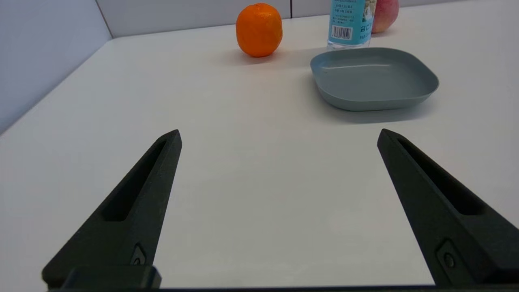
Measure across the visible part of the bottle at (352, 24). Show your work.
Actual span ≈ 6.0 cm
Edge pixels: (329, 23), (372, 26)
Apparent span = √((372 - 329)² + (26 - 23)²) = 43 px
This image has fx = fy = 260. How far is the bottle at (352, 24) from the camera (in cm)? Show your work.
Depth = focal length · actual span / apparent span = 260 · 6.0 / 43 = 36.3 cm
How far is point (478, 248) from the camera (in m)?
0.07
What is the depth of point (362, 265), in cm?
16.9
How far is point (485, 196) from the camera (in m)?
0.20
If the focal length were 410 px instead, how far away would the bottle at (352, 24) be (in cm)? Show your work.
Depth = focal length · actual span / apparent span = 410 · 6.0 / 43 = 57.2 cm
